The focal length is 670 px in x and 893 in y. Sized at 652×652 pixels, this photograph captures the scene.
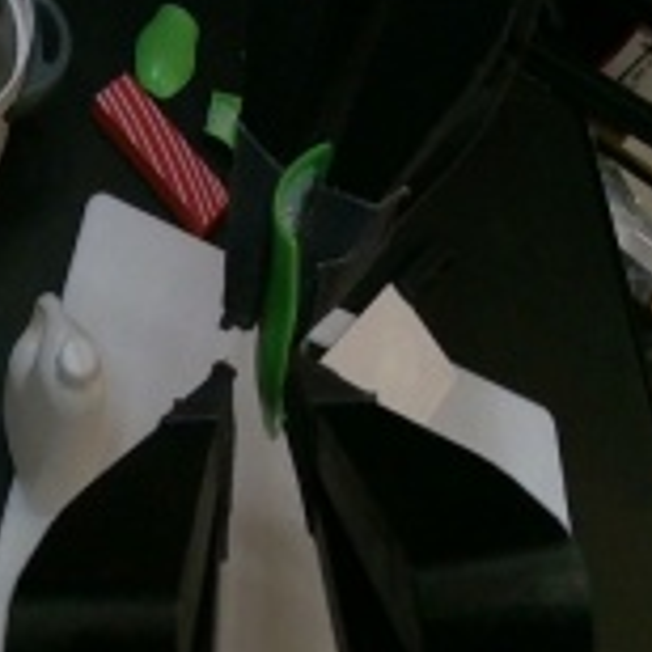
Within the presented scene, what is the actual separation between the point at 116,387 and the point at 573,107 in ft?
1.47

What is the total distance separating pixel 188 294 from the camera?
0.31m

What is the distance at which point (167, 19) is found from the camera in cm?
36.3

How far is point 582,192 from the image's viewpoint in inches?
20.50

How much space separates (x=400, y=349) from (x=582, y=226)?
0.21 m

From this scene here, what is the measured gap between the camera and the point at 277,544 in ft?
0.93

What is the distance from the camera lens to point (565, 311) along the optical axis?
0.45 m

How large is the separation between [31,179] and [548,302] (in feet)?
1.05

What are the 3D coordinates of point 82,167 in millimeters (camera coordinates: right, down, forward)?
(-117, -57, 305)

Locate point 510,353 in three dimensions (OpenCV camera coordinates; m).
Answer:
(0.107, 0.012, 0.408)

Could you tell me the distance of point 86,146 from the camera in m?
0.31

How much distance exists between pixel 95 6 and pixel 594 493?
1.142 feet

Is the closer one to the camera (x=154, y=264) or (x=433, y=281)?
(x=154, y=264)

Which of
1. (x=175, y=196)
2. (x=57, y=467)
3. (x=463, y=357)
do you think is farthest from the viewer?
(x=463, y=357)

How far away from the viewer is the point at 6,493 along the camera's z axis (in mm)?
235

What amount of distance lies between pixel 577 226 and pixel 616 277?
38 mm

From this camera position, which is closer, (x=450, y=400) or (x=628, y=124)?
(x=450, y=400)

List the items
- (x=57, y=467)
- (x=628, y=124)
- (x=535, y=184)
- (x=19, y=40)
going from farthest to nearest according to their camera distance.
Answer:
(x=628, y=124) → (x=535, y=184) → (x=19, y=40) → (x=57, y=467)

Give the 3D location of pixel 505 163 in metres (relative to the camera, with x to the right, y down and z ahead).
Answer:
(0.126, -0.087, 0.484)

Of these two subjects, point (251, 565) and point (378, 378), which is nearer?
point (251, 565)

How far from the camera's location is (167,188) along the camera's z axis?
0.32 m

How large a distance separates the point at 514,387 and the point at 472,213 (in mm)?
93

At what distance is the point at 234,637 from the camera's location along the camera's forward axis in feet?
0.85
